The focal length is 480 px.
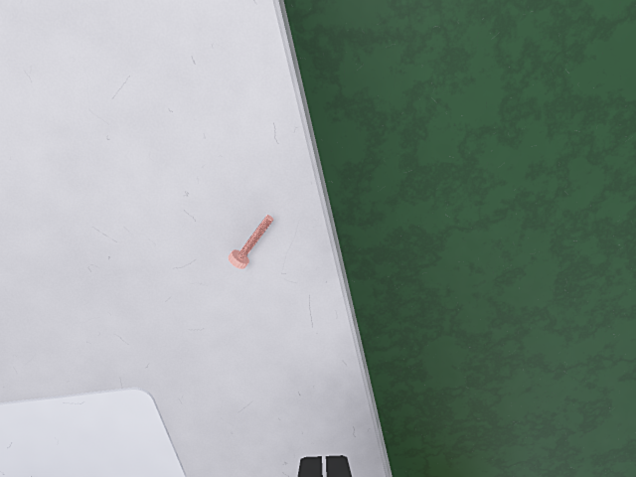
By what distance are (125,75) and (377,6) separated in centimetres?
83.8

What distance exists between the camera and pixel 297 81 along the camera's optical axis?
7.75 inches

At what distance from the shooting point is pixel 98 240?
0.748 ft

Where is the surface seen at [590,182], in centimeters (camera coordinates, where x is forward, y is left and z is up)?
(106.9, -60.5, 12.5)

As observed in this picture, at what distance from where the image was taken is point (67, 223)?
0.735 ft

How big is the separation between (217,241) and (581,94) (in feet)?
3.292

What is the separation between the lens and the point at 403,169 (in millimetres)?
1061

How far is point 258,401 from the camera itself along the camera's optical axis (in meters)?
0.272

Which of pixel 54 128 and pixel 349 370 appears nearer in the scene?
pixel 54 128

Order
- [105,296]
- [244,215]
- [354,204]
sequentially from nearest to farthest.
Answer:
[244,215] < [105,296] < [354,204]

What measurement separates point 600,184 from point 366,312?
0.614m

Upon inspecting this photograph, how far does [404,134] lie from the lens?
102.7 cm

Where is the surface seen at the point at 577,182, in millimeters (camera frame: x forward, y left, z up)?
(1069, -577, 125)

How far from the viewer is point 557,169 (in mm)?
1056

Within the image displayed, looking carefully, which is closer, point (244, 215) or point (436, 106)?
point (244, 215)

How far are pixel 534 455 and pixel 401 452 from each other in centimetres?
39.9

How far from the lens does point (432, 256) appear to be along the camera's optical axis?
1.158m
